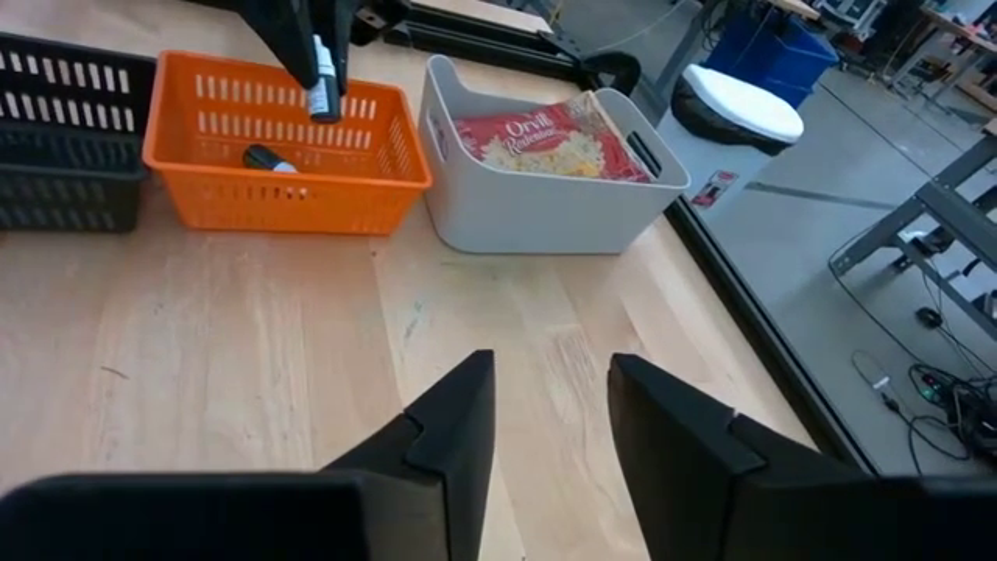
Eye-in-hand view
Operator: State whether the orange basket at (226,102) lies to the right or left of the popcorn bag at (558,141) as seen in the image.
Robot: left
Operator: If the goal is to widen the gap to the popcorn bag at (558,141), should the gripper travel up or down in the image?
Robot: down
